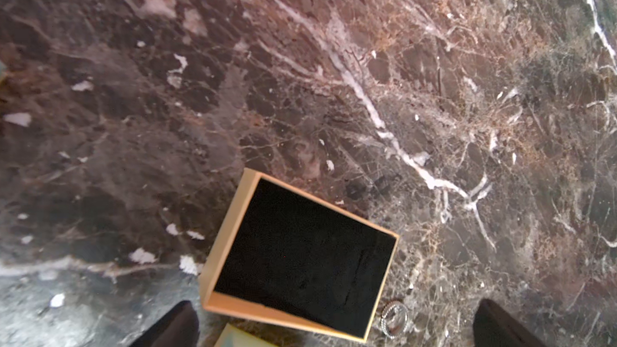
Q: In 3D, how far are the fingertips from the black insert at <307, 260>?
A: The Euclidean distance from the gripper fingertips to the black insert at <307, 260> is 30 millimeters.
